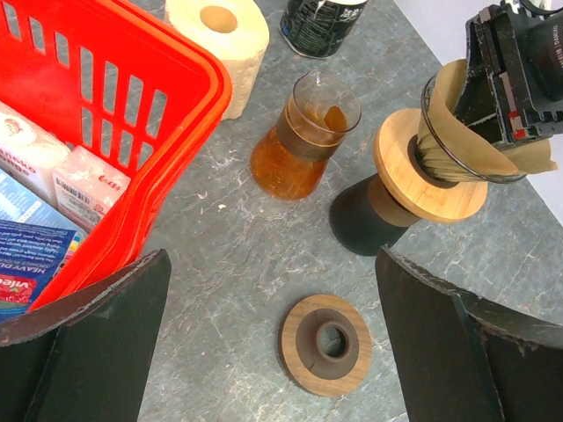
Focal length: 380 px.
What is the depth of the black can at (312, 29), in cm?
56.2
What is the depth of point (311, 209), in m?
0.461
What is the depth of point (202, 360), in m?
0.353
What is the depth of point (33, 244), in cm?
23.7
